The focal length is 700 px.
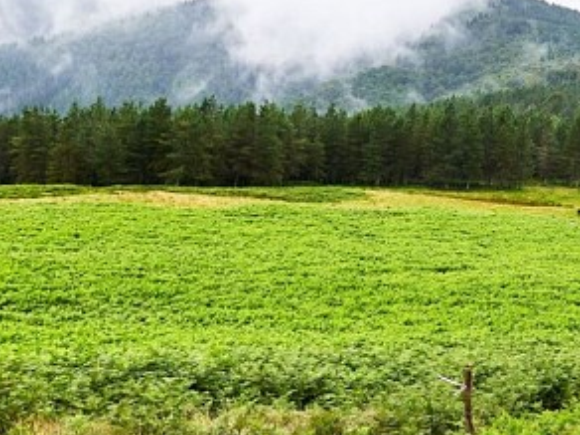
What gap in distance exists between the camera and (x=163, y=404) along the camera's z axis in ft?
43.6

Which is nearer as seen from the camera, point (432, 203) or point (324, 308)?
point (324, 308)

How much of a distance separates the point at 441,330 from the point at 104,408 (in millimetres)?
15395

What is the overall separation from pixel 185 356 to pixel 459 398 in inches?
259

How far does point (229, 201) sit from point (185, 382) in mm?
45321

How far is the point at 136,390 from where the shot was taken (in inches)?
563

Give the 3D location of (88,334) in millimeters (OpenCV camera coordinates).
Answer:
(-6186, 3544, 21874)

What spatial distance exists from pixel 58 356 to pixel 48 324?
6.06 metres

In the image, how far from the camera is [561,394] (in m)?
17.8

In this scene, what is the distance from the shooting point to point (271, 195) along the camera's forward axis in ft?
235

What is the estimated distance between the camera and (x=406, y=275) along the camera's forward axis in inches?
1396

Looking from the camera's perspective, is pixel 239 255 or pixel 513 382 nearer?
pixel 513 382

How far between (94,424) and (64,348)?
923 centimetres

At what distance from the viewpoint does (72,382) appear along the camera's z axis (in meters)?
14.3

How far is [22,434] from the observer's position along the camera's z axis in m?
10.7

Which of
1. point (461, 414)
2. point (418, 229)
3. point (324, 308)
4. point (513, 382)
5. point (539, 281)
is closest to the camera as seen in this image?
point (461, 414)

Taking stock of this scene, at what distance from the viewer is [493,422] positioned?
1478 cm

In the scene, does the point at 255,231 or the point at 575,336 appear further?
the point at 255,231

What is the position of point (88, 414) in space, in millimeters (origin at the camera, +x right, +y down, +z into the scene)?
(-3527, 3404, 12585)

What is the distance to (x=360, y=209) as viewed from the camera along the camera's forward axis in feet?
194

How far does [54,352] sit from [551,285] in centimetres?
2453

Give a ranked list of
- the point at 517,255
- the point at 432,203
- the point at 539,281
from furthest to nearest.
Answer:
1. the point at 432,203
2. the point at 517,255
3. the point at 539,281

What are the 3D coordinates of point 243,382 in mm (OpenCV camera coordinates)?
(-1044, 3632, 16014)
